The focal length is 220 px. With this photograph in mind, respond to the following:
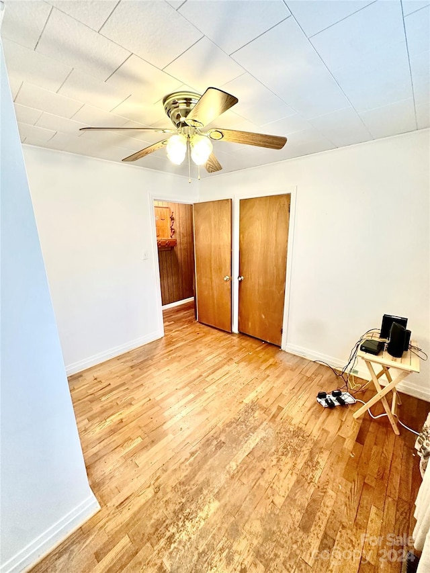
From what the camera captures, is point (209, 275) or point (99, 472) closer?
point (99, 472)

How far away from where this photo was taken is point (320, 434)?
177 cm

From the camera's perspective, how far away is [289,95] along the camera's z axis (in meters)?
1.34

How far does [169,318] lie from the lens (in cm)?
422

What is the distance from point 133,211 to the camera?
2.84m

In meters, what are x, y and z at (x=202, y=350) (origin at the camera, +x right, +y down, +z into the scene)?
(-0.17, 0.87, 3.03)

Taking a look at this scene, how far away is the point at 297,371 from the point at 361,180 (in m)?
2.10

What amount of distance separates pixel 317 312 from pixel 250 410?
137cm

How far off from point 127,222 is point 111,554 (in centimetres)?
281

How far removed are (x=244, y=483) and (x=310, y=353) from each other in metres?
1.73

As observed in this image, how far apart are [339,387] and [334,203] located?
1915 mm

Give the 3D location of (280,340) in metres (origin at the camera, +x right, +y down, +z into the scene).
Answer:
(0.90, 0.74, 3.04)

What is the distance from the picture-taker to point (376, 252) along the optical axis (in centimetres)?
216

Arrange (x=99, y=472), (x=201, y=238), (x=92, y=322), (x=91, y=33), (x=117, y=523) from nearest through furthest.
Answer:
1. (x=91, y=33)
2. (x=117, y=523)
3. (x=99, y=472)
4. (x=92, y=322)
5. (x=201, y=238)

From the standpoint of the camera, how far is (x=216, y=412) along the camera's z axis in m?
1.99

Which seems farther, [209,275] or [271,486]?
[209,275]

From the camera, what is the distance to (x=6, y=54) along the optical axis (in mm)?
1016

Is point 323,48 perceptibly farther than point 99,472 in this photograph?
No

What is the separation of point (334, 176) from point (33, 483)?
10.5 ft

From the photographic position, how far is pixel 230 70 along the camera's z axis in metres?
1.15

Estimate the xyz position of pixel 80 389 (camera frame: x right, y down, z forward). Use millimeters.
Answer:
(-1398, 1072, 2311)

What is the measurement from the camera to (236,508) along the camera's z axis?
1.30 metres

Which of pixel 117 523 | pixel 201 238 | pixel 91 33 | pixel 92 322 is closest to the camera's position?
pixel 91 33
